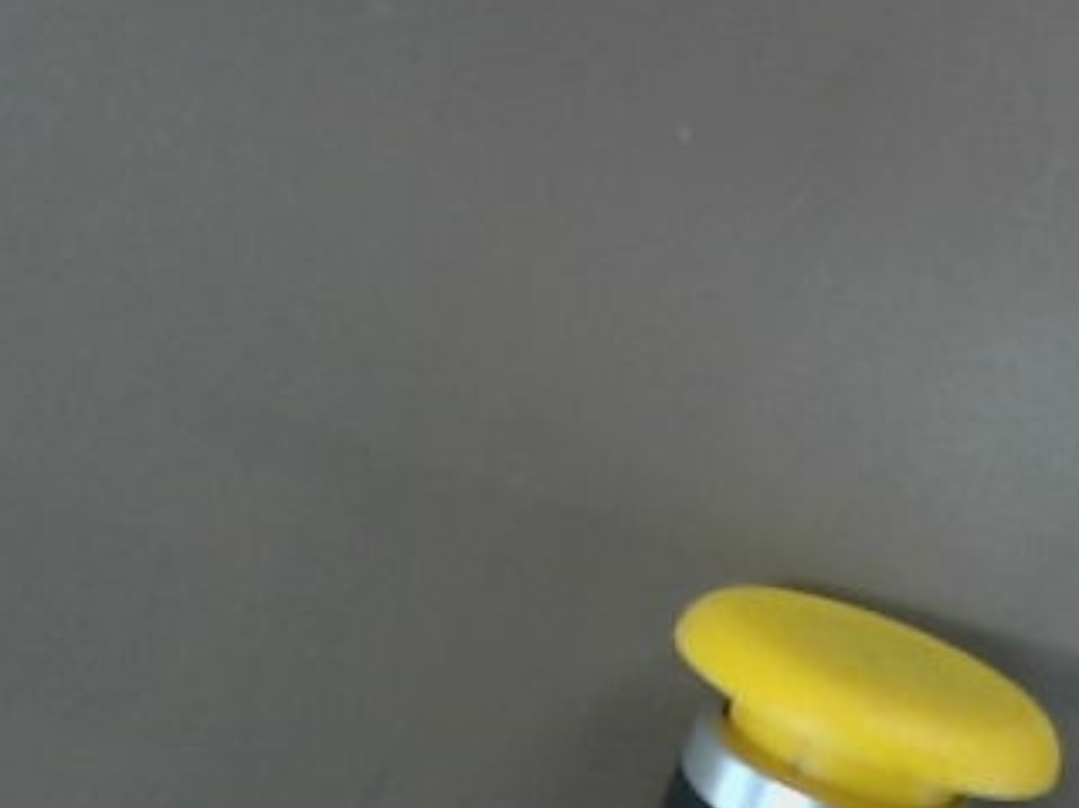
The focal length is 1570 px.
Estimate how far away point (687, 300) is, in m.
0.168
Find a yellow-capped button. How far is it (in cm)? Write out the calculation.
Location: (860, 707)
Edge pixels: (680, 619), (1032, 795)
Size in the image = √((1032 − 680)² + (795 − 619)²) = 394 px
Real size ≈ 3.7 cm
Distance from the camera = focal length × real size ÷ size in the image = 1570 × 3.7 ÷ 394 = 14.7 cm
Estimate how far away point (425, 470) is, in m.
0.170
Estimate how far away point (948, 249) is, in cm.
16.9
